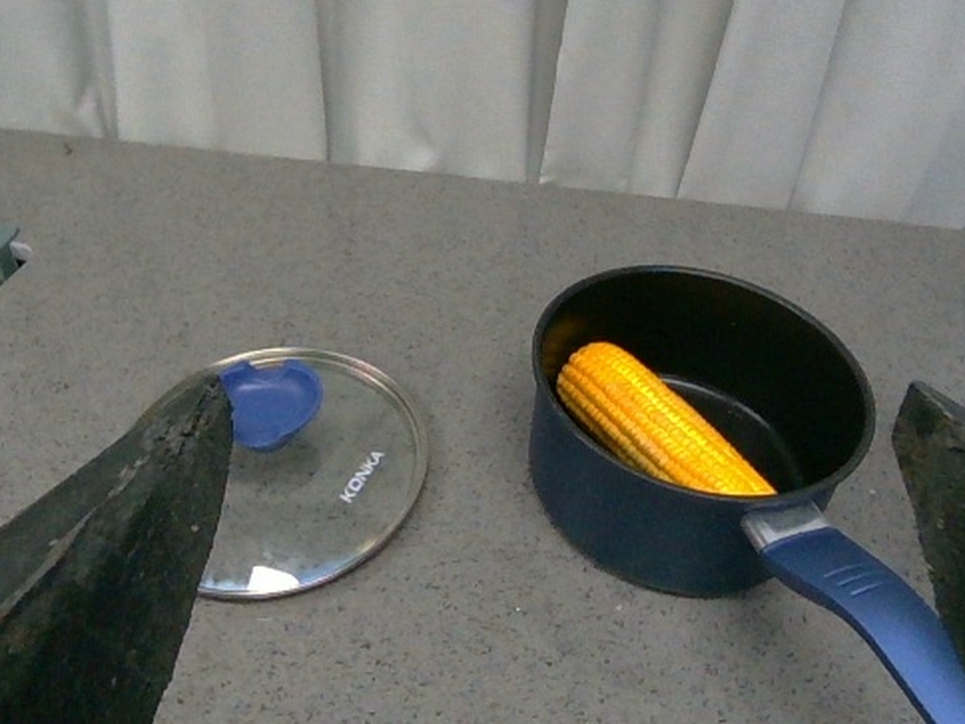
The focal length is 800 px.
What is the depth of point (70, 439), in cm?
44.6
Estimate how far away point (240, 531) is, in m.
0.400
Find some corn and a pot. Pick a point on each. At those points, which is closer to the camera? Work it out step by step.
Corn: pixel (625, 405), depth ≈ 41.7 cm
Pot: pixel (730, 346), depth ≈ 48.1 cm
Depths: 41.7 < 48.1
Closer to the camera: corn
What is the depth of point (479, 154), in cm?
71.4
